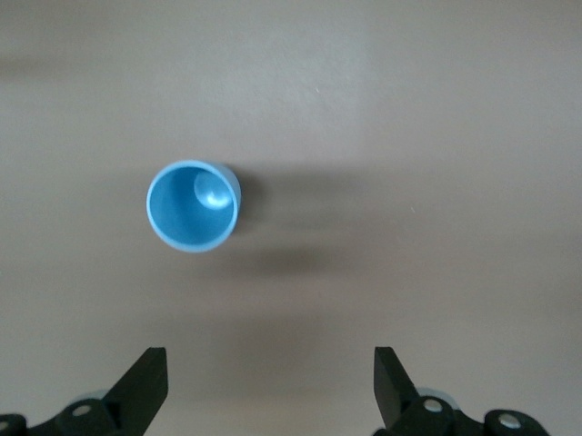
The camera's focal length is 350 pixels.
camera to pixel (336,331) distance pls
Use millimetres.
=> About 475 mm.
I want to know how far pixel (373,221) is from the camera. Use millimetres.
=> About 435 mm.
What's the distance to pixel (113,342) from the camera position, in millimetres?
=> About 471 mm.
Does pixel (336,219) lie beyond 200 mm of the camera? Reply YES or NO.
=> YES.
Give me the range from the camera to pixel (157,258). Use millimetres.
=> About 441 mm.
